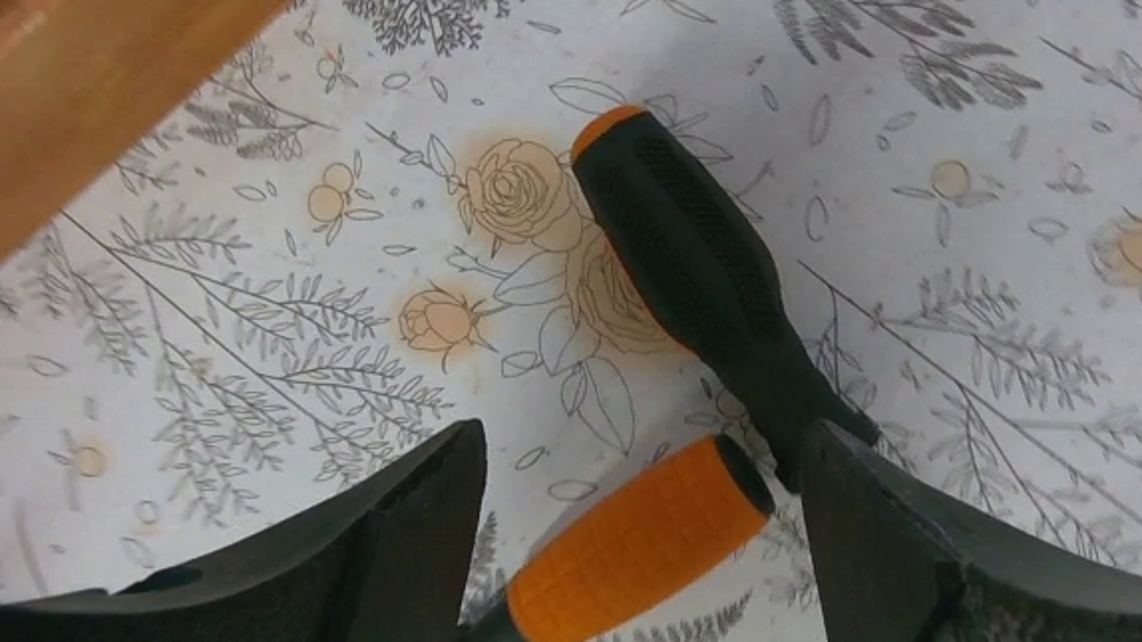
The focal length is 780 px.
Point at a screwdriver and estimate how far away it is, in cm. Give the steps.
Position in the image: (701, 267)
Opposite edges: (663, 325), (771, 258)
Span in the image = √((771 − 663)² + (325 − 258)²) = 127 px
Real span ≈ 2.8 cm
Distance from the camera = focal length × real span ÷ span in the image = 780 × 2.8 ÷ 127 = 17.2 cm
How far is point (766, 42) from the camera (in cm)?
19.4
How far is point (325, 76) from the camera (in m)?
0.21
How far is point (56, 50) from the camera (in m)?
0.17
